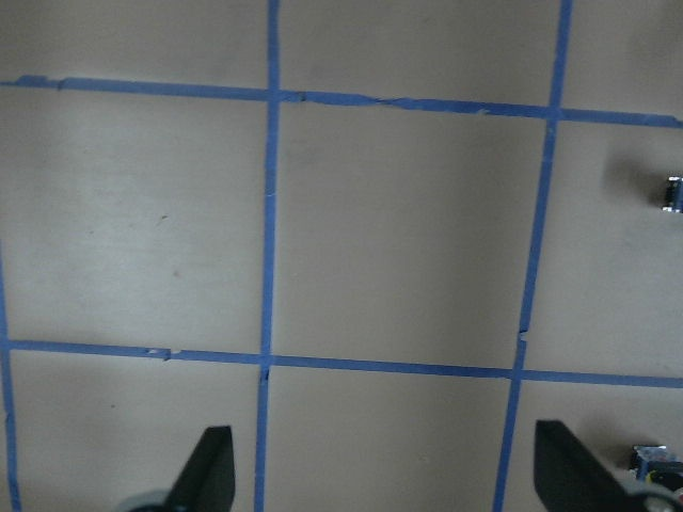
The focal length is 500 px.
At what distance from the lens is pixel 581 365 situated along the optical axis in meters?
0.469

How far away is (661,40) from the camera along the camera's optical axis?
0.409 meters

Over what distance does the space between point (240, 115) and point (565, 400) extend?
15.73 inches

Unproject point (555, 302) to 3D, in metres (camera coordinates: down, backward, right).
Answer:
(0.043, -0.456, 0.194)

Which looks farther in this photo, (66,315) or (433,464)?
(433,464)

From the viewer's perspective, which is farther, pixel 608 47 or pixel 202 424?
pixel 202 424

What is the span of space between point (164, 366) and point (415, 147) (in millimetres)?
307

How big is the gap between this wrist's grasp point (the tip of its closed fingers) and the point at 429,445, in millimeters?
357

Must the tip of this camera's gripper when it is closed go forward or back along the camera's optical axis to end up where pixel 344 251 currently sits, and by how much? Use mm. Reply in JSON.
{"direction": "forward", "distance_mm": 286}

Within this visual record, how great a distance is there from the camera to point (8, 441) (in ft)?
1.592

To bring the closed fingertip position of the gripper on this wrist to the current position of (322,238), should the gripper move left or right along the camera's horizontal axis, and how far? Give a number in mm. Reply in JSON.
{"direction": "left", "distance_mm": 30}

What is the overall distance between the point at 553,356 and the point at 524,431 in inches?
3.17

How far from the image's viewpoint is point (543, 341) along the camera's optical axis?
0.464 metres

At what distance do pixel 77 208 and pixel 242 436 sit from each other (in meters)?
0.262

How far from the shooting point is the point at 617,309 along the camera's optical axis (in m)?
0.457

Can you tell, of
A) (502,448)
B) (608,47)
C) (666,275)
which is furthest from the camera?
(502,448)

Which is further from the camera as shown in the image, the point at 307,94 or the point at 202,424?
the point at 202,424

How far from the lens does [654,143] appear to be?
1.399 feet

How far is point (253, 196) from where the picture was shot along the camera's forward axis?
1.431 feet

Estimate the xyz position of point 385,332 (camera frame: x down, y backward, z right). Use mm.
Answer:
(71, -462, 39)

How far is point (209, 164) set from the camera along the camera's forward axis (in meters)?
0.430

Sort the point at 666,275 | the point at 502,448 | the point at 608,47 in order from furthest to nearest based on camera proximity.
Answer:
the point at 502,448 > the point at 666,275 > the point at 608,47

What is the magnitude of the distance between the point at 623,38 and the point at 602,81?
0.037 metres

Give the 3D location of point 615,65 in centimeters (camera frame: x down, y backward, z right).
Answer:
(-16.0, -41.3, 22.7)

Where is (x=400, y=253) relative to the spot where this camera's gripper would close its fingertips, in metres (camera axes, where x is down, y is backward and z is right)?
(-0.060, -0.287, 0.040)

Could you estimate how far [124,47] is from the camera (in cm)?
41.0

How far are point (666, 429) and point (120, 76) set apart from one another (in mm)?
600
